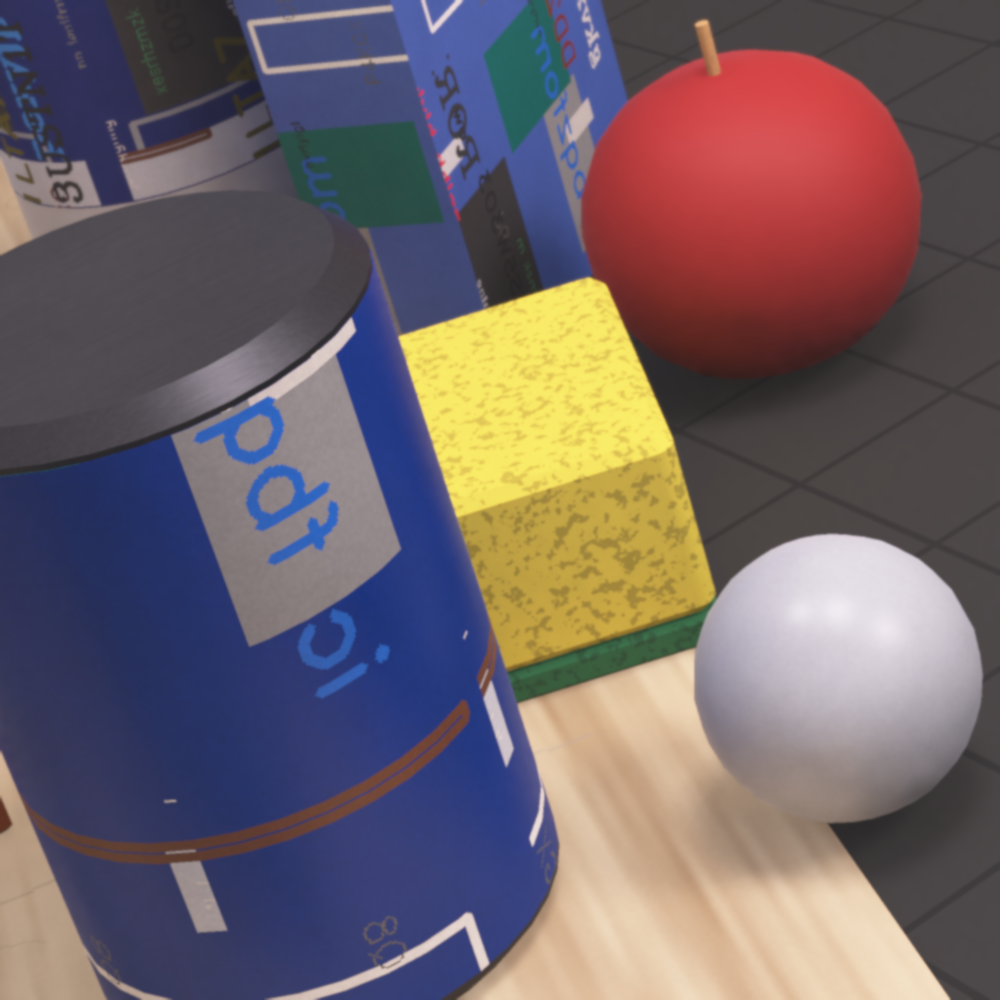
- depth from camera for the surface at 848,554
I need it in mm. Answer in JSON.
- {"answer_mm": 454}
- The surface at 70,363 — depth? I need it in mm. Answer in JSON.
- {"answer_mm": 417}
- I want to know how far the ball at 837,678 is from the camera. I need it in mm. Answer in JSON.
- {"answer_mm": 443}
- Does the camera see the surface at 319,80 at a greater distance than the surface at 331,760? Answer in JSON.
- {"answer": true}
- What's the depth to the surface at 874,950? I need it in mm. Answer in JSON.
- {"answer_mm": 442}
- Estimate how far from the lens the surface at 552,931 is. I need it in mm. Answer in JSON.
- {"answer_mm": 466}
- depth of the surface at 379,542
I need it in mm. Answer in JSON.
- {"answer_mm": 425}
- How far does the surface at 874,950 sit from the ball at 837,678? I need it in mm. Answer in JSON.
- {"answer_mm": 39}
